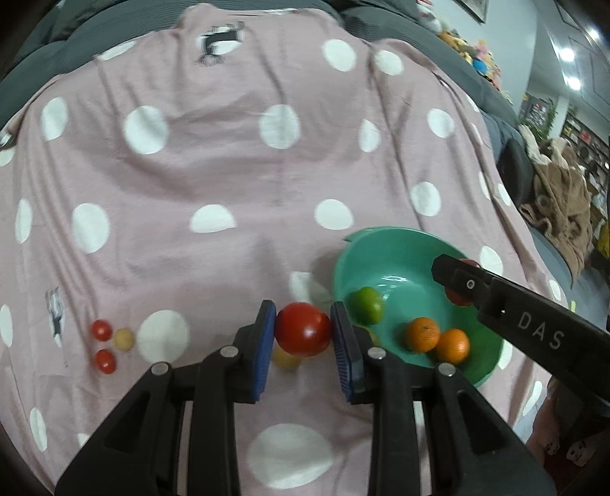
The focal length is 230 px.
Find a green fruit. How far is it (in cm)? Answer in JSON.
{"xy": [367, 300], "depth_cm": 24.8}
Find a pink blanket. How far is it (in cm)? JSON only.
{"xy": [189, 178], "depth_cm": 29.3}
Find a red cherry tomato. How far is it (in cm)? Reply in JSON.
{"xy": [304, 333], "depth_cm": 10.2}
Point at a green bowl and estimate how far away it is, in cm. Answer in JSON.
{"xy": [392, 260], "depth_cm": 29.1}
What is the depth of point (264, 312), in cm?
10.5
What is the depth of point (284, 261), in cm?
27.4
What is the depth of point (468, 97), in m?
0.473
